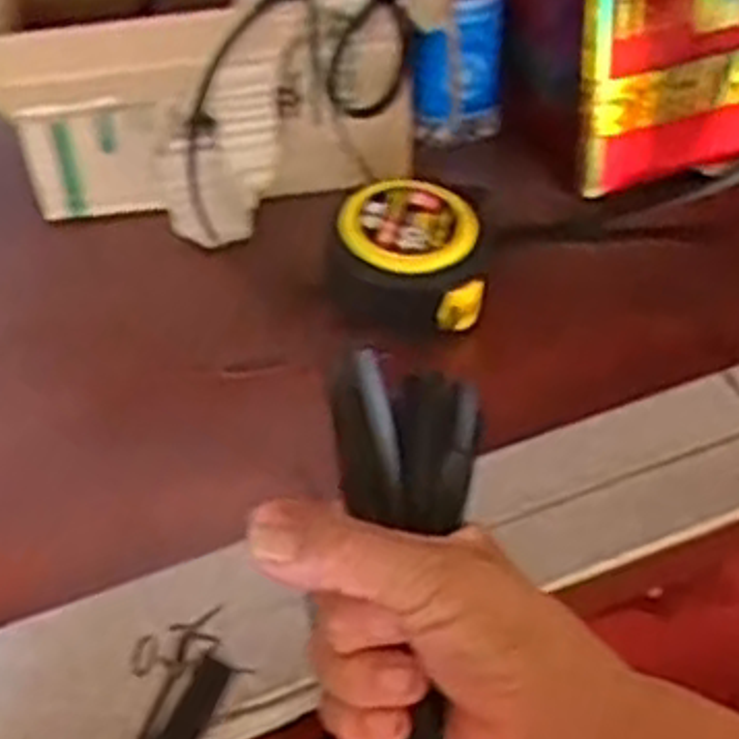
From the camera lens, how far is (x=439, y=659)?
35.4cm

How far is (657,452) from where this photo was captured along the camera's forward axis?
551 millimetres

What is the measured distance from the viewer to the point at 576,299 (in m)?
0.66

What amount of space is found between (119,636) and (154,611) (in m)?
0.02

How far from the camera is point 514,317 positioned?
25.39 inches

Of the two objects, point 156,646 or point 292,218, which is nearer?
point 156,646

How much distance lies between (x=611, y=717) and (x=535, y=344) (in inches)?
13.08

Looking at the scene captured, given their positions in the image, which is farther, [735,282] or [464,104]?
[464,104]

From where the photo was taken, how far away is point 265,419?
60.3 cm

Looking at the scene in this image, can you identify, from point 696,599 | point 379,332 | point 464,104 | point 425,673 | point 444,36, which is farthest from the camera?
point 696,599

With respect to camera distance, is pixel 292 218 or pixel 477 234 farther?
pixel 292 218

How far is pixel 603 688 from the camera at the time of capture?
1.106 ft

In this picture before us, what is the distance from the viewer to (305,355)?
0.61 m

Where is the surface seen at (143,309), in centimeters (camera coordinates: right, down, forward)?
(-12.9, -3.4, 68.2)

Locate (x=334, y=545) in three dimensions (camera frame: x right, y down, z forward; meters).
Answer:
(-0.011, 0.054, 0.359)

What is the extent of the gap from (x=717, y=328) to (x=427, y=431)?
1.099 ft

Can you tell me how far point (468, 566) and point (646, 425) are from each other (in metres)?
0.23

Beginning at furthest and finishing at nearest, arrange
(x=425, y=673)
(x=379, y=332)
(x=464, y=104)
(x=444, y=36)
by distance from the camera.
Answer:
(x=464, y=104)
(x=444, y=36)
(x=379, y=332)
(x=425, y=673)

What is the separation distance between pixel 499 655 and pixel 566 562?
178mm

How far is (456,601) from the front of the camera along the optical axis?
35.1 cm

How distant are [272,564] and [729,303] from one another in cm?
41.1

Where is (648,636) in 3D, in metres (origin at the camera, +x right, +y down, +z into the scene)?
(0.246, 0.235, 1.032)

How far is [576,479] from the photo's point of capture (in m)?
0.54
